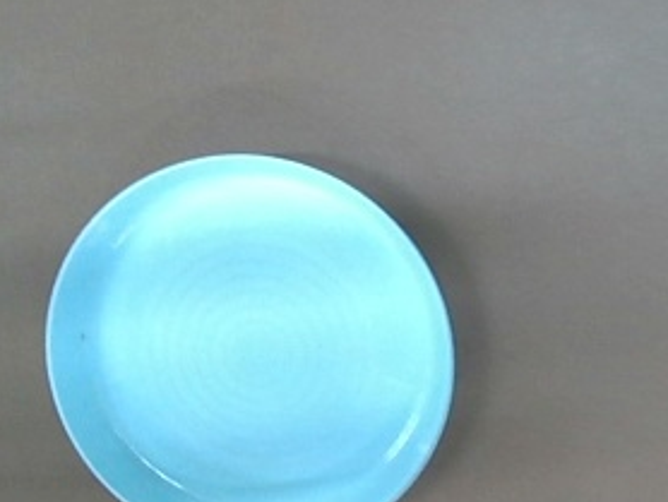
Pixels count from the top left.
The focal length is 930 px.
### Locate a plate and estimate the distance from the camera (millimeters).
column 253, row 354, 447 millimeters

### Give an estimate of the distance between the spot at pixel column 525, row 106 and the spot at pixel column 618, row 431. [millimeters] No need to be exact.
It's about 157 millimeters.

### What distance separates the spot at pixel column 92, row 404 from the spot at pixel column 392, row 188? [millimeters] No need to be exact.
~178 millimeters

